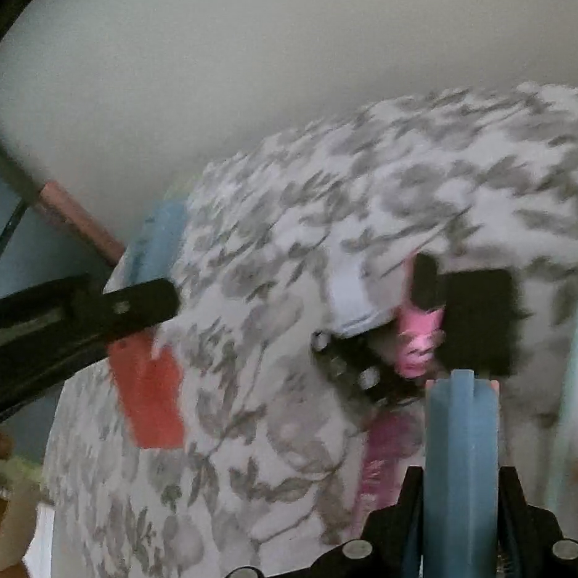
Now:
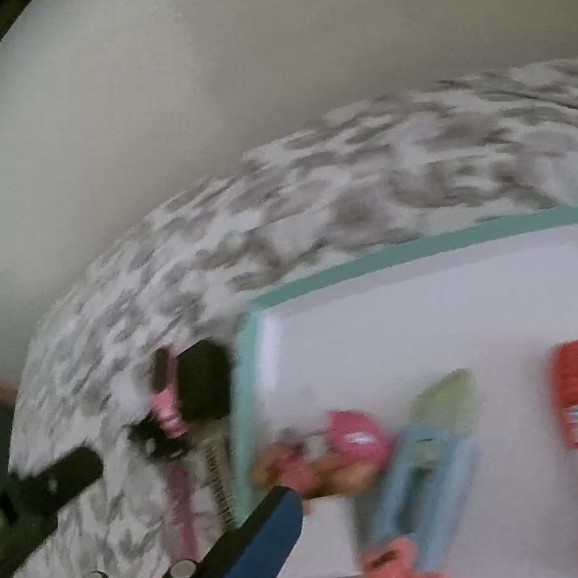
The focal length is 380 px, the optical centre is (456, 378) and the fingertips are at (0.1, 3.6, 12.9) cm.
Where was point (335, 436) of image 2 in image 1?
out of view
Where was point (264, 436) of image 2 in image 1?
out of view
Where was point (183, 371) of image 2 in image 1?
[463, 298]
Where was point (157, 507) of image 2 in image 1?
[325, 453]
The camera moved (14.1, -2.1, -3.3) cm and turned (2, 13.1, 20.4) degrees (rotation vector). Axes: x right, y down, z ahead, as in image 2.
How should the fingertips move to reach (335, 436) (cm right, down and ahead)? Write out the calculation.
Same point in image 1: out of view, so can't triangulate
Estimated depth ~ 16.5 cm
Right of the camera ~ -5.5 cm
Down from the camera ~ 2.6 cm
Offset = (right, down, depth) - fingertips = (-5.5, 2.6, 16.5) - (0.1, 3.6, 12.9) = (-5.6, -1.0, 3.6) cm
Between the fingers? no
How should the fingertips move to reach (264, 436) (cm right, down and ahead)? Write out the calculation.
Same point in image 1: out of view, so can't triangulate
Estimated depth ~ 21.1 cm
Right of the camera ~ -11.8 cm
Down from the camera ~ 3.6 cm
Offset = (right, down, depth) - fingertips = (-11.8, 3.6, 21.1) - (0.1, 3.6, 12.9) = (-11.9, 0.0, 8.2) cm
Between the fingers? no
